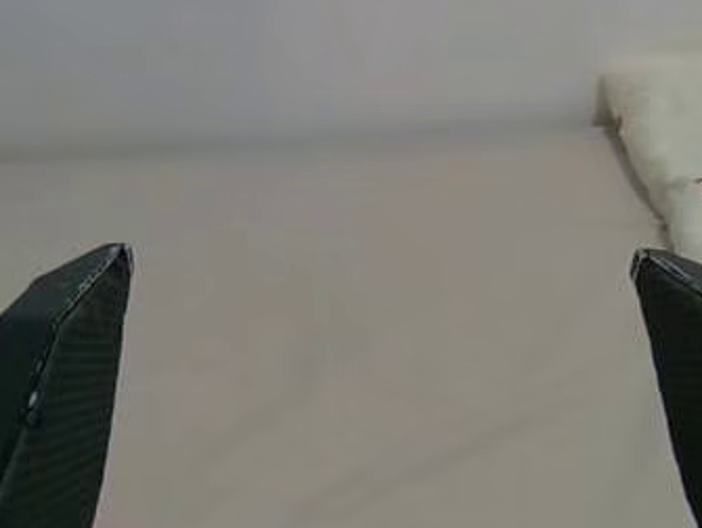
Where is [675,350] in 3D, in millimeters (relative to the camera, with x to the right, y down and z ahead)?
(38, 10, 103)

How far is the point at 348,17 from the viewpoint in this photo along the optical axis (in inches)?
34.45

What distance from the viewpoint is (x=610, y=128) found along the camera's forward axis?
37.29 inches

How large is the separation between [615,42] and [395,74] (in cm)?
24.0

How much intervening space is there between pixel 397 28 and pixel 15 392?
0.854m

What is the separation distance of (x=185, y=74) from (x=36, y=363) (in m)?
0.869

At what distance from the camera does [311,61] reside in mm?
904

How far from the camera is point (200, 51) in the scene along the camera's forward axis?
35.05 inches

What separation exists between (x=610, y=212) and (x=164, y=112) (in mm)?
487

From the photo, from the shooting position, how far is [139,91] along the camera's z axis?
917mm

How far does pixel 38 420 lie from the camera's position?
0.076 m

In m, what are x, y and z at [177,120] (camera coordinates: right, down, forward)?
(-0.198, -0.162, 0.942)

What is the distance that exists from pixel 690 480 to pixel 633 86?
2.851ft

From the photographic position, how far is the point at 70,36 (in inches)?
34.34

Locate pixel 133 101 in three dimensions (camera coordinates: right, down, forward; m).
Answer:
(-0.245, -0.181, 0.926)

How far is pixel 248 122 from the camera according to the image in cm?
94.7

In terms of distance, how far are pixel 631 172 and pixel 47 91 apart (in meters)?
0.634

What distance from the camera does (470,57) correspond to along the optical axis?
35.84 inches
